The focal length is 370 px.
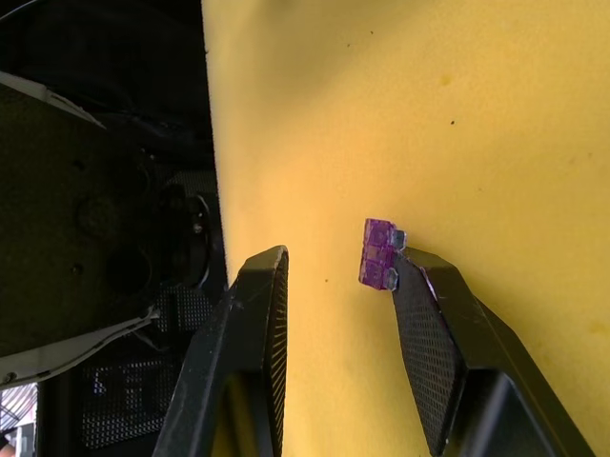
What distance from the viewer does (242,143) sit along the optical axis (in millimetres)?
187

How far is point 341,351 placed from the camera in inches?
4.72

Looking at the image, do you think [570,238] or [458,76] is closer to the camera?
[570,238]

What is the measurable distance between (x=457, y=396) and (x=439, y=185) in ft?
0.176

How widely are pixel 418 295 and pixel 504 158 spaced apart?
1.47 inches

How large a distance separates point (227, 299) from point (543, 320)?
2.51 inches

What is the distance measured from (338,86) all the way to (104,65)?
0.428 meters

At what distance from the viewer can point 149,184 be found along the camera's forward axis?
0.264 metres

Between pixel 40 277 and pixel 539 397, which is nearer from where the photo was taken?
pixel 539 397

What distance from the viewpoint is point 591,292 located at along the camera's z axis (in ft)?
0.227

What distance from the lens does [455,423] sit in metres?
0.063

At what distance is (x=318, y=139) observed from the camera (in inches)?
5.43

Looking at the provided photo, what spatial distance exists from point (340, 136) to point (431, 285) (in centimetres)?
7.1

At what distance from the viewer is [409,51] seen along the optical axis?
0.351ft

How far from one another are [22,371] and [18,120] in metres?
0.138

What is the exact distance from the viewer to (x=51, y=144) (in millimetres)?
216

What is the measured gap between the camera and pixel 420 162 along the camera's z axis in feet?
0.333

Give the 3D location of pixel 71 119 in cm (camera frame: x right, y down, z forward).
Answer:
(-14.8, -6.6, 23.1)

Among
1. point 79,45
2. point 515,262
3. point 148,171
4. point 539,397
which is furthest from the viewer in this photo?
point 79,45

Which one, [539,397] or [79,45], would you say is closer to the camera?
[539,397]

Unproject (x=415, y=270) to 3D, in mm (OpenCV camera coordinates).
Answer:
(23, 10, 79)

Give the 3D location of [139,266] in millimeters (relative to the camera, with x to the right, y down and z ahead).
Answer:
(-112, 28, 248)

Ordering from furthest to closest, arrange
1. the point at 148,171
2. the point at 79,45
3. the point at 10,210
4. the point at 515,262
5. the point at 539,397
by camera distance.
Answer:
the point at 79,45
the point at 148,171
the point at 10,210
the point at 515,262
the point at 539,397
